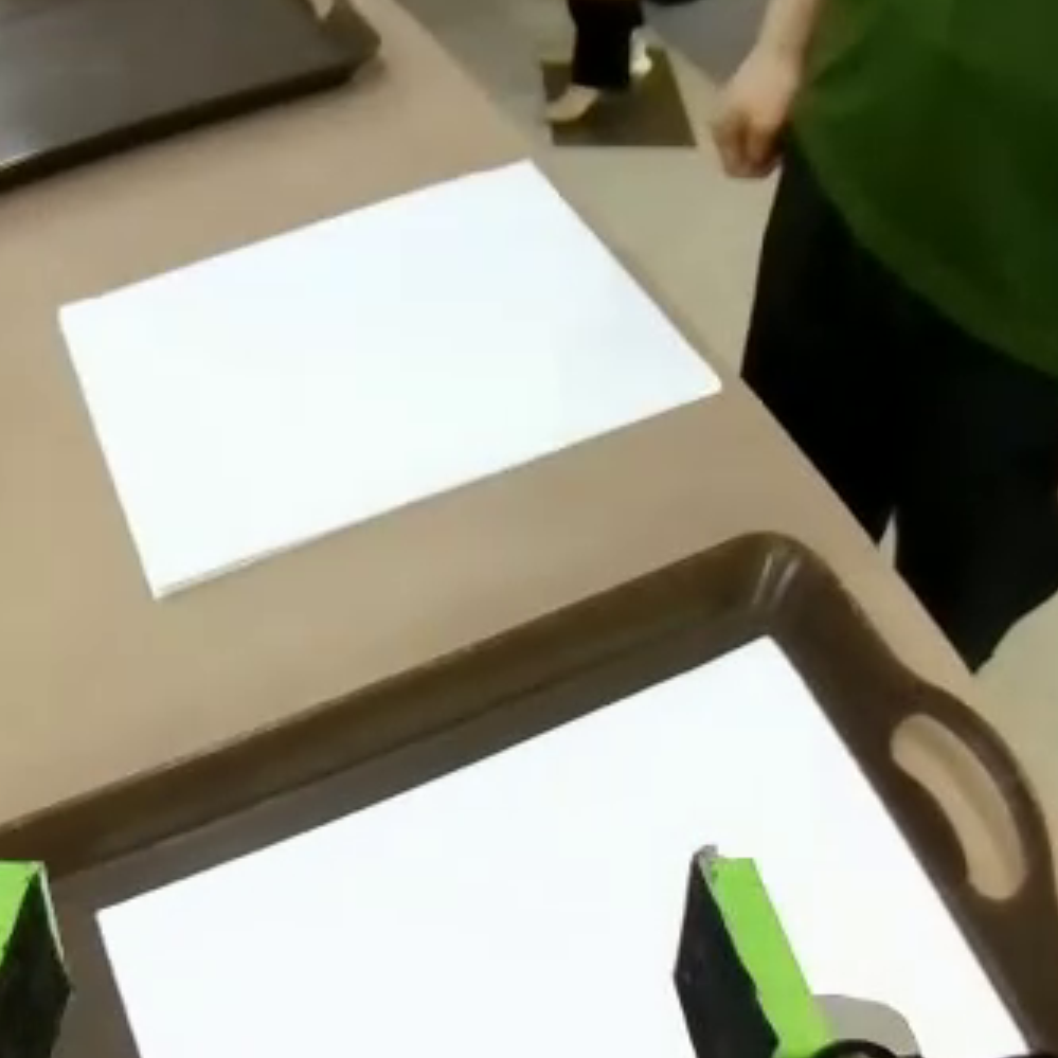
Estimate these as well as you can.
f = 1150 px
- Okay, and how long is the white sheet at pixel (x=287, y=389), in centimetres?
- 29.4 cm.
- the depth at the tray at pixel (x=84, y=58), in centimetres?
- I'd estimate 80.0 cm.
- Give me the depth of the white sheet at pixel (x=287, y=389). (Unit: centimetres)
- It's about 57.6 cm away.
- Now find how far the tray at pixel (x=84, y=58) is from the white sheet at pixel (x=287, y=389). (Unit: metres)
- The distance is about 0.402 m.
